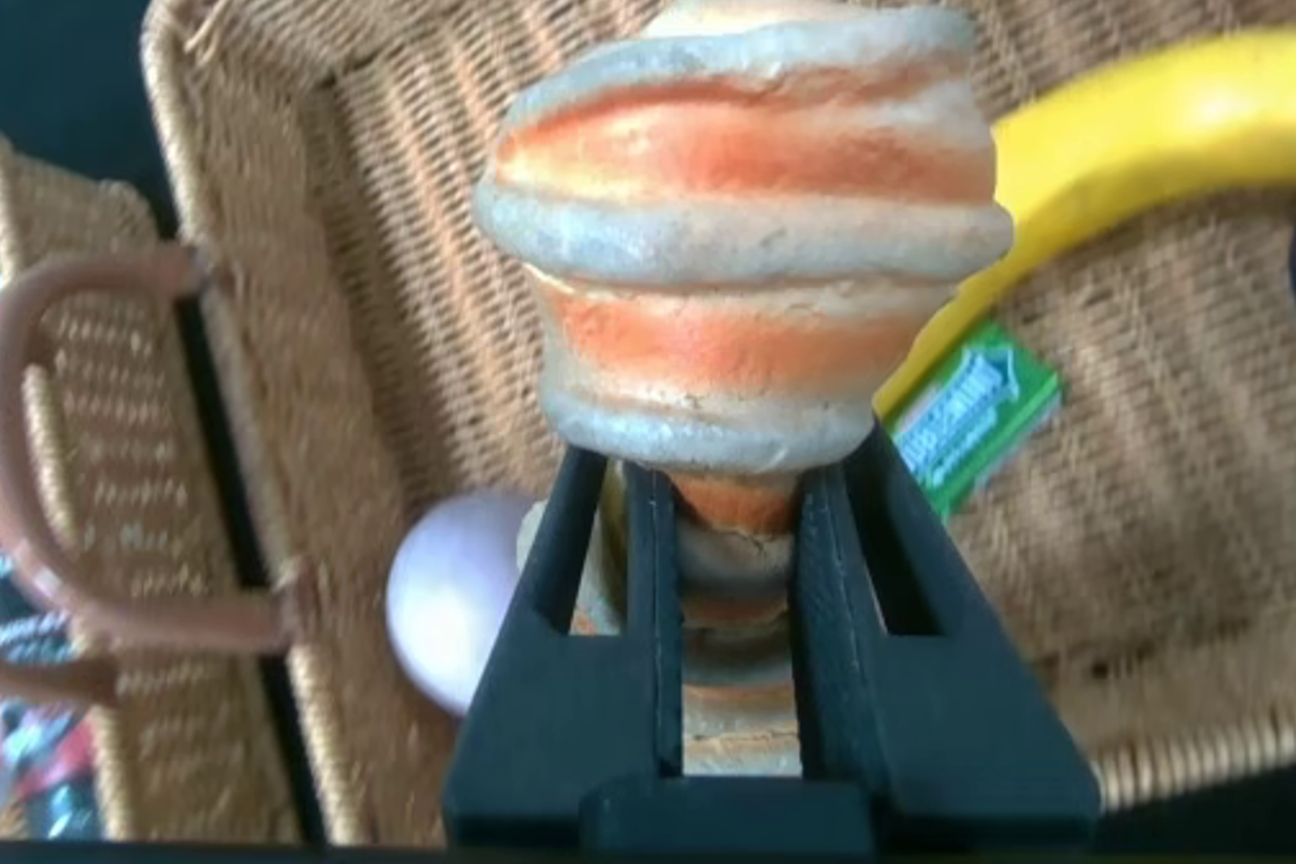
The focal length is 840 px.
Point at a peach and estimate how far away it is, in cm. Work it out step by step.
Location: (456, 613)
Endpoints: (417, 685), (481, 492)
Size in the image = √((481 − 417)² + (685 − 492)²) = 203 px
Real size ≈ 5.6 cm
Depth = focal length × real size ÷ size in the image = 840 × 5.6 ÷ 203 = 23.2 cm
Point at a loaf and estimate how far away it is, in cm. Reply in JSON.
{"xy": [739, 235], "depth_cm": 8.1}
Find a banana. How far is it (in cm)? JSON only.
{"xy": [1202, 132], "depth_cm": 19.5}
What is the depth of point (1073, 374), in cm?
23.7
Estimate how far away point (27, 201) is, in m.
0.293
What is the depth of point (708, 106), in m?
0.081
